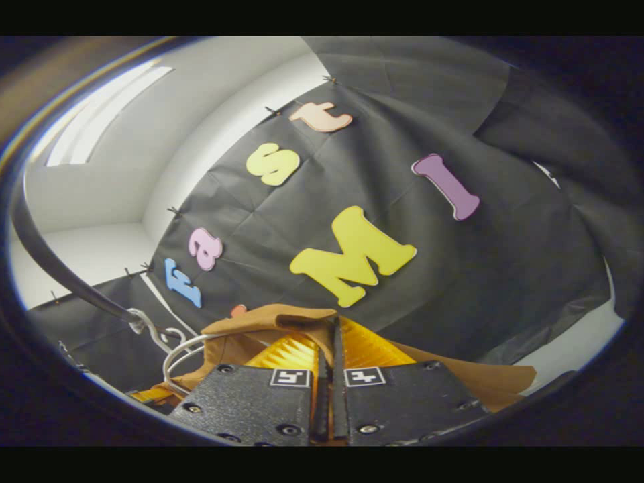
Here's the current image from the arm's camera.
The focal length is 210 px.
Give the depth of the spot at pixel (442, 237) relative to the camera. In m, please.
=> 0.587 m
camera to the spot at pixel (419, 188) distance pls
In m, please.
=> 0.575 m
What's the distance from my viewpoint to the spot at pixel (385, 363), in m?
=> 0.076 m
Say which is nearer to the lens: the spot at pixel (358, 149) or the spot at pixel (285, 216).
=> the spot at pixel (358, 149)
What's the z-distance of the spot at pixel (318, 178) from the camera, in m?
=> 0.656 m
